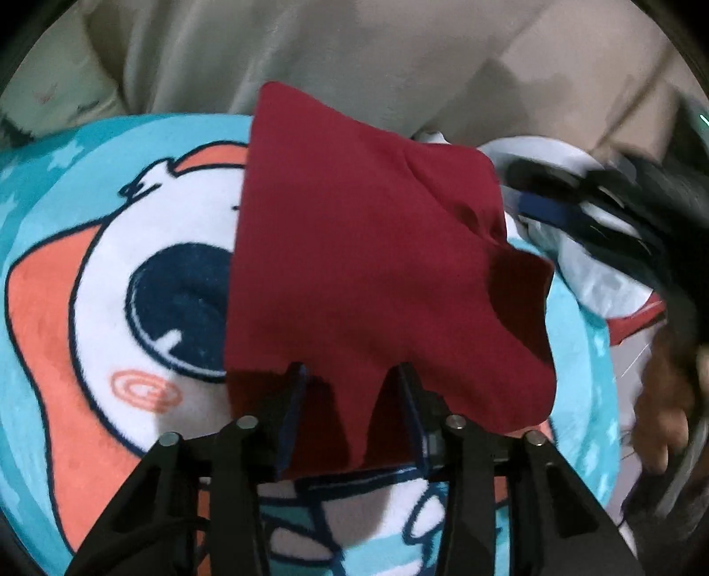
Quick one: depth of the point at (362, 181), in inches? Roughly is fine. About 7 in.
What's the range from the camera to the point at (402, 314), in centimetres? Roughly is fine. About 15 cm.
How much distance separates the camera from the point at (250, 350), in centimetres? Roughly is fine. About 13 cm.
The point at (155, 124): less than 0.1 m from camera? No.
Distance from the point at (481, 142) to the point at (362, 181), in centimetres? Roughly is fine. About 29 cm.
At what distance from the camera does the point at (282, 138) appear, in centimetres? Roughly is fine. About 16 cm.
